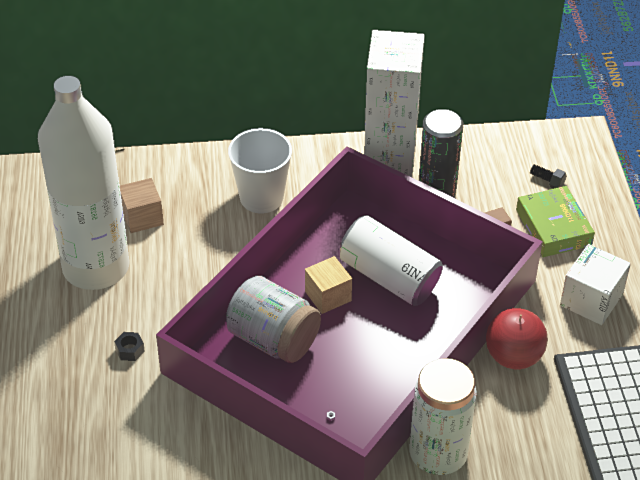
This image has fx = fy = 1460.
I'd like to know the distance between the jar at [273, 319] and the nut at [128, 340].
=> They're about 20 centimetres apart.
How much distance separates the camera from the point at [208, 395]?
=> Close to 175 centimetres.
How far is the nut at [128, 340] from where the picture was taken?
=> The camera is 182 centimetres from the nut at [128, 340].
I want to know how far the jar at [273, 319] is from the camera.
=> It's about 175 centimetres away.
How far is the box at [393, 98] from where the picture was taken?
=> About 189 centimetres.
What's the depth to the cup at [260, 158]?
=> Looks like 199 centimetres.
Let me know the depth of the point at [43, 230].
=> Estimated at 195 centimetres.
